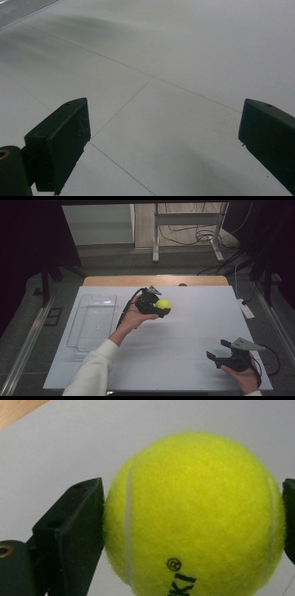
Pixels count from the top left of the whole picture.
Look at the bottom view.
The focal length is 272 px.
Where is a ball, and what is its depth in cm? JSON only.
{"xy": [194, 524], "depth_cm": 8.3}
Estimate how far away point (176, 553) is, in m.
0.086
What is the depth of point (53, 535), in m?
0.073
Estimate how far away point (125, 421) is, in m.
0.284
